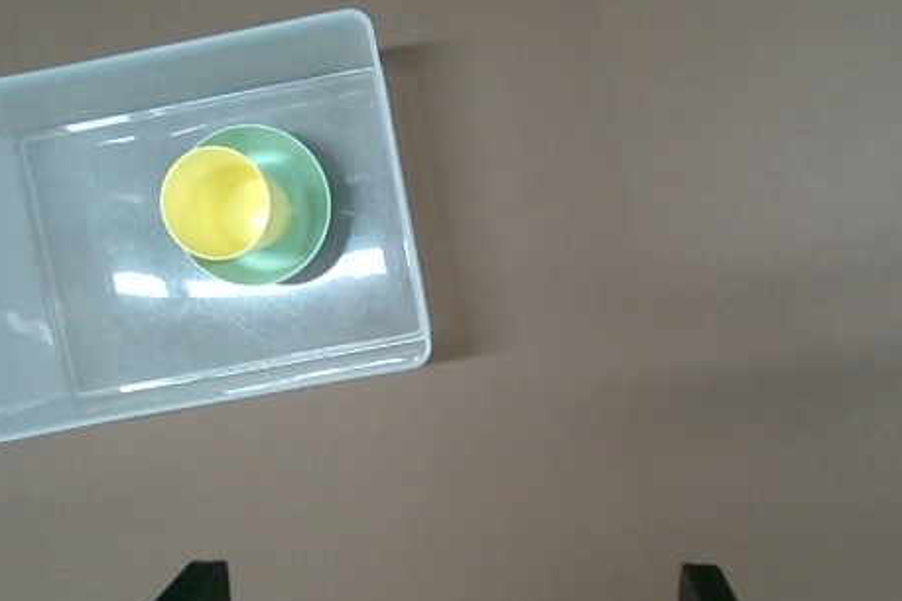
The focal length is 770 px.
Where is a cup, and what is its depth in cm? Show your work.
Position in the image: (223, 209)
Edge pixels: (181, 246), (259, 168)
Size in the image = √((259 − 181)² + (246 − 168)²) = 110 px
Actual size ≈ 7.7 cm
Distance = focal length × actual size / size in the image = 770 × 7.7 / 110 = 53.9 cm
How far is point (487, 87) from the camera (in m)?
0.598
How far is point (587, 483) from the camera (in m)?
0.617
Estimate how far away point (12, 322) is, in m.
0.571
